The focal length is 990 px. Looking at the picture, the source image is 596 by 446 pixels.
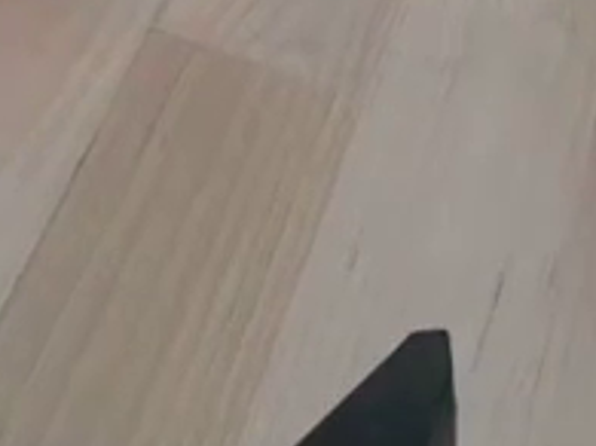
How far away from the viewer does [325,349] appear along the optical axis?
7.07 inches

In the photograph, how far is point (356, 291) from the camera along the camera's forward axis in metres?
0.185

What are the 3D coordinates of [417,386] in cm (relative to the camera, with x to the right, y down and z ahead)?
(1.1, 1.4, 8.8)

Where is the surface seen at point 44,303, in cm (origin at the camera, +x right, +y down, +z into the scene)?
(-4.3, 1.4, 18.2)

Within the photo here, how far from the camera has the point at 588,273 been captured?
7.38 inches

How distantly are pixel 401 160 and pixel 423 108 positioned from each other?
13 mm

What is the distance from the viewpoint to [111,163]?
0.642ft

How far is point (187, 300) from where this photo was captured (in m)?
0.183

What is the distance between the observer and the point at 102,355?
0.585 feet

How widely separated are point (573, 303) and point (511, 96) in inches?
1.88

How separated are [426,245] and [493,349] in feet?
0.078

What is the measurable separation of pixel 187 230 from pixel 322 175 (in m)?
0.028

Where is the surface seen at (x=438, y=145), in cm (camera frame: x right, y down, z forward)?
(2.9, -1.6, 20.0)

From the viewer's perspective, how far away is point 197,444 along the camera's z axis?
0.562ft

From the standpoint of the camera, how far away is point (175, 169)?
195 millimetres

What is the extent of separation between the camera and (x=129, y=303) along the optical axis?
18.3 cm

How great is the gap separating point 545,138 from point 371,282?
1.94 inches
